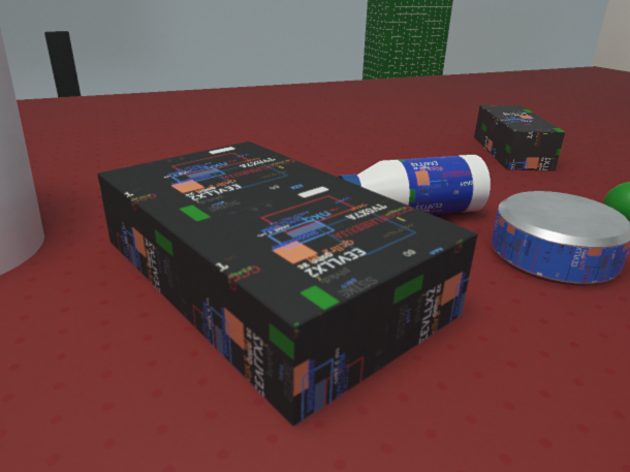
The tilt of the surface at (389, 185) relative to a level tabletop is 60 degrees.
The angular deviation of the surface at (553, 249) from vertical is 0 degrees.
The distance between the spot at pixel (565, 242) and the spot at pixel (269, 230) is 0.188 m.
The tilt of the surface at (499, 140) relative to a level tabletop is 90 degrees.
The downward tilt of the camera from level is 28 degrees.
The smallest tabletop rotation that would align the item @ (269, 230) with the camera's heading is 42 degrees.
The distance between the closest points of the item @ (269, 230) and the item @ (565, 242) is 0.072 m.
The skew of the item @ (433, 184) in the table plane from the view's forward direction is 74 degrees.
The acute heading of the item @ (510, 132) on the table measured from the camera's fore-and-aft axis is 0 degrees.
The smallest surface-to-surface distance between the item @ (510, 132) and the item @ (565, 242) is 0.145 m.
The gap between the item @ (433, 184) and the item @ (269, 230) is 0.027 m.
